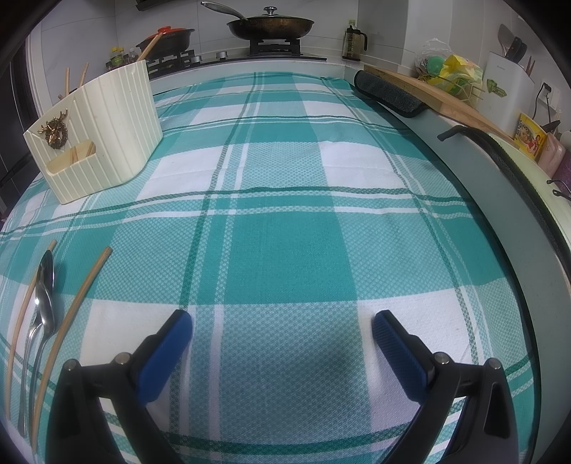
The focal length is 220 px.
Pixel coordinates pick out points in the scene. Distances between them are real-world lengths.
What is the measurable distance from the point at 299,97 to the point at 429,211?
1.005 ft

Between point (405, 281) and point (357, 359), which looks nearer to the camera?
point (357, 359)

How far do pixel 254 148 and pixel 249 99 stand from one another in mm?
204

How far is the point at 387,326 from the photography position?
0.284ft

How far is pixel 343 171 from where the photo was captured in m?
0.183

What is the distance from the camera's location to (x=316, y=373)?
9.0 centimetres

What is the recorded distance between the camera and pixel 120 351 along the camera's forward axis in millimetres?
90

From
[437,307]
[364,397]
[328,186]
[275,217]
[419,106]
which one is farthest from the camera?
[419,106]

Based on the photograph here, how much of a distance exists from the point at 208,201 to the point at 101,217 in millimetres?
115

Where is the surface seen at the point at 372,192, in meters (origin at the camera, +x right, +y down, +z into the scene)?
(0.075, -0.045, 0.167)

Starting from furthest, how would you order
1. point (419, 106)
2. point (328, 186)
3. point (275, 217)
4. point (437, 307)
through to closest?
point (419, 106)
point (328, 186)
point (275, 217)
point (437, 307)

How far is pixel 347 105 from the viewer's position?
0.314 m

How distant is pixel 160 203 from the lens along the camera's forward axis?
16.0cm

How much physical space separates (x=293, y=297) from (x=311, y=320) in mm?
16

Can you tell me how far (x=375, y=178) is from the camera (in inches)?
7.03

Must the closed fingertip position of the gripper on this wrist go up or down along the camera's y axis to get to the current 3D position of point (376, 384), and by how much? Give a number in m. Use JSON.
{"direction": "down", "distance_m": 0.031}

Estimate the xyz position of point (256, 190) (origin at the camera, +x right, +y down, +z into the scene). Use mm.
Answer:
(-20, -44, 166)

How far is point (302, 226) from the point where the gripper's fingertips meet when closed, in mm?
53

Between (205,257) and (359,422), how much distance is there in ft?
0.412

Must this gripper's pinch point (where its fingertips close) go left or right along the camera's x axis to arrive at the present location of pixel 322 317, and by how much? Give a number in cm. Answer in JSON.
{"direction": "right", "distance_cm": 2.0}

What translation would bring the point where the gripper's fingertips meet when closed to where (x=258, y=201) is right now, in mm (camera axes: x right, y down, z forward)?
(-18, -69, 29)

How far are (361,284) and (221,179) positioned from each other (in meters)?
0.138

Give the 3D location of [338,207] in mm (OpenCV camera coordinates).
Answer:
(42, -29, 155)

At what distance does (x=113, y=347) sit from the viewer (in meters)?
0.091

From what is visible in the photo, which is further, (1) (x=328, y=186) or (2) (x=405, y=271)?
(1) (x=328, y=186)

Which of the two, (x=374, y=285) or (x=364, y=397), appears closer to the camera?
(x=364, y=397)

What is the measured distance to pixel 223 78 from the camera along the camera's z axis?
17.30 inches
